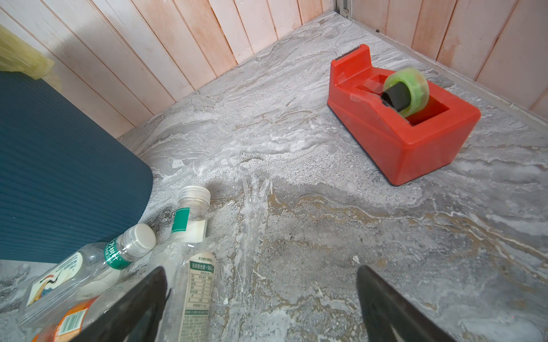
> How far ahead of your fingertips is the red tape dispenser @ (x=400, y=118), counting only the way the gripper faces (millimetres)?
101 mm
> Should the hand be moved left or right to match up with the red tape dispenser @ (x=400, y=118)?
right
